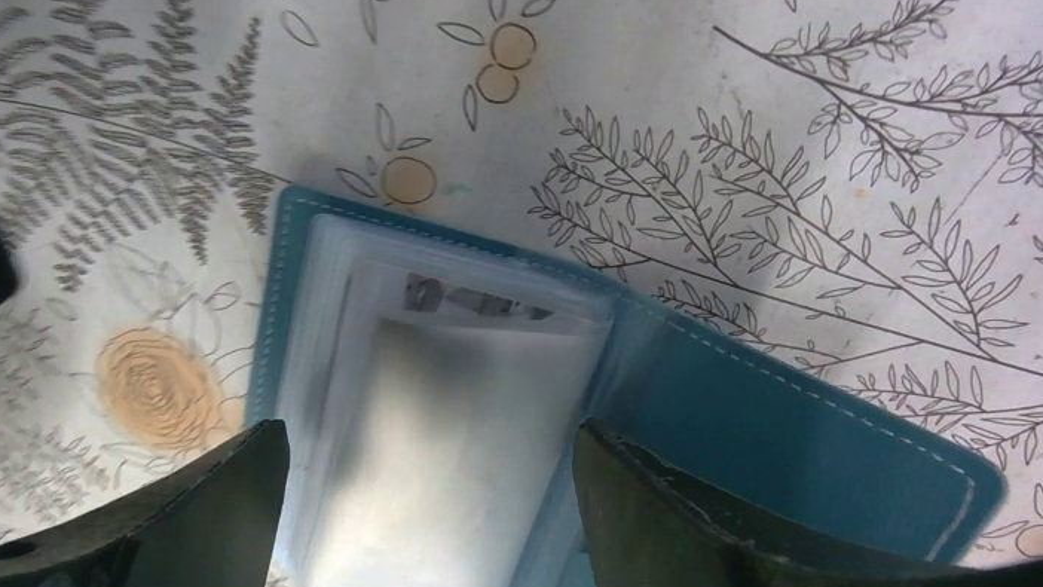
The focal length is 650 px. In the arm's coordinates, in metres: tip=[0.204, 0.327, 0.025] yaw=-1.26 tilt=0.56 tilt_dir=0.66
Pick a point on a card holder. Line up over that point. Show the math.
Card holder: at (798, 448)
Going straight down, the gripper lands at: (427, 434)
Gap right in the picture: about 0.076 m
Gap up in the picture: about 0.008 m, ignoring height (the point only appears below the landing spot because of the viewpoint)
Picture right, in the arm's axes = (cos(yaw), sin(yaw)) = (cos(-1.26), sin(-1.26)) = (0.306, -0.952)
Picture up, in the arm's axes = (-sin(yaw), cos(yaw)) = (0.952, 0.306)
Move = gap right * picture right + gap up * picture up = 0.076 * (0.306, -0.952) + 0.008 * (0.952, 0.306) = (0.031, -0.070) m
New position = tip + move = (0.204, 0.327) + (0.031, -0.070) = (0.235, 0.257) m
Distance to move = sqrt(0.031^2 + (-0.070)^2) = 0.077 m
Lined up already (within 0.02 m)? 0.077 >= 0.02, so no
